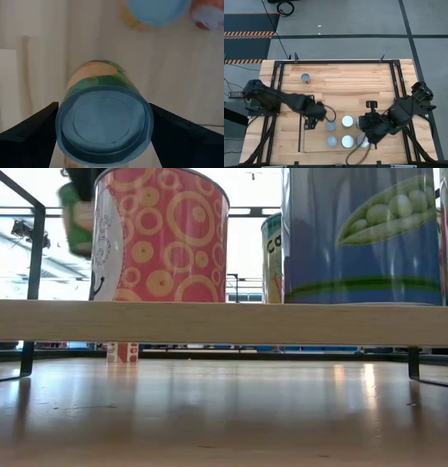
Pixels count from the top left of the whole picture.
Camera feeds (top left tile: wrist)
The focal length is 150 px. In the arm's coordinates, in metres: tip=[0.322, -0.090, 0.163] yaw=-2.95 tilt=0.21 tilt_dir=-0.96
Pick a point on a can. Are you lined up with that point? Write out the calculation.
Can: at (102, 126)
Where the gripper would land: (105, 112)
Gap right in the image: about -0.002 m
Gap up in the image: about -0.003 m
Image right, in the arm's axes = (cos(yaw), sin(yaw)) = (cos(-2.95), sin(-2.95)) = (-0.982, -0.190)
Image up, in the arm's axes = (-sin(yaw), cos(yaw)) = (0.190, -0.982)
Move = gap right * image right + gap up * image up = -0.002 * (-0.982, -0.190) + (-0.003) * (0.190, -0.982) = (0.001, 0.003) m
Target = tip + move = (0.322, -0.090) + (0.001, 0.003) = (0.323, -0.087) m
Distance to move = sqrt(0.001^2 + 0.003^2) = 0.003 m
Lined up (within 0.02 m)? 0.003 < 0.02, so yes
